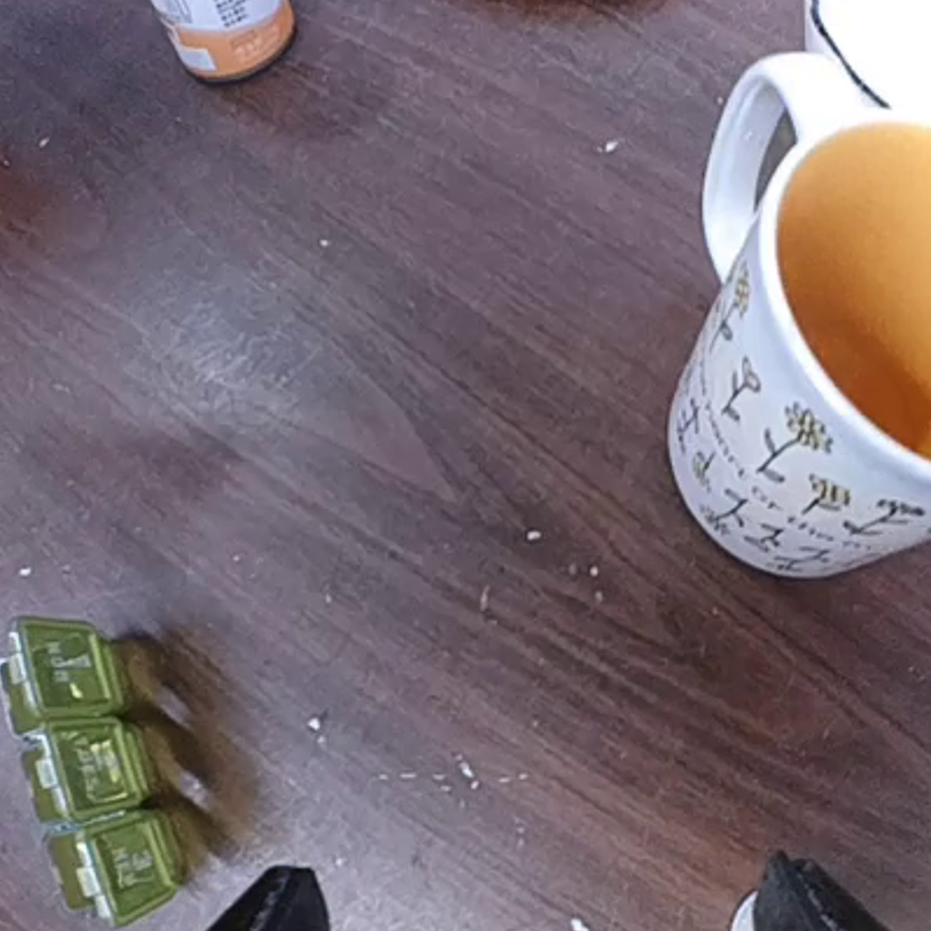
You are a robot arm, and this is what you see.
Q: Tell me the sideways offset of the green pill box at (120, 864) relative to the end effector. Use centimeters. Just the number. Count left as positive.
A: 11.1
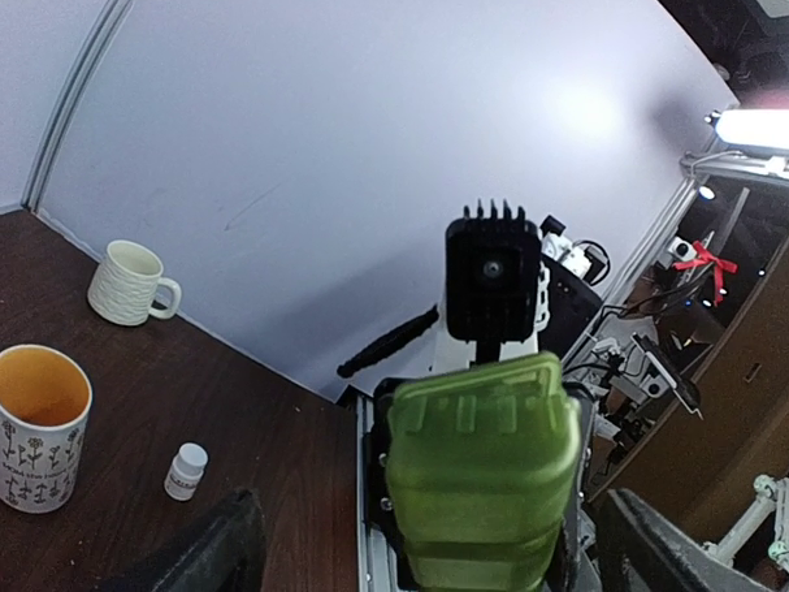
Q: Tell me the sideways offset of the patterned mug at (53, 397) relative to the end effector. Use centimeters. Just the number. Positive means left.
A: 31.7
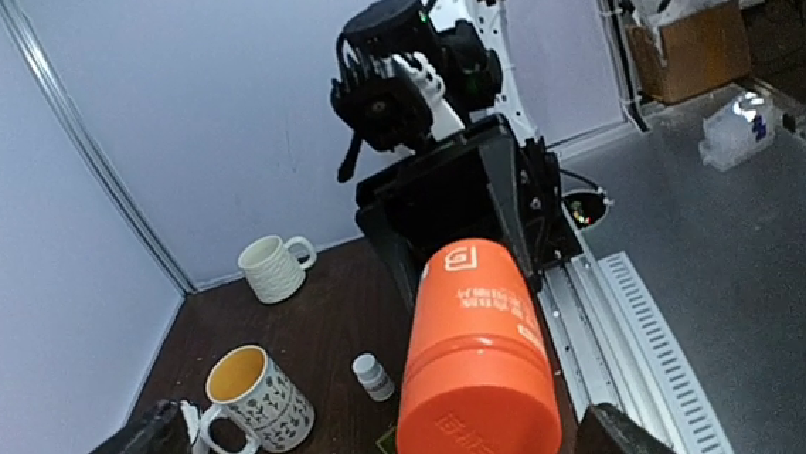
Q: Tell me the sideways offset of the orange cap at (478, 416) relative to the end effector. Use centimeters. Just the number. Use signs: + is left.
A: -2.7
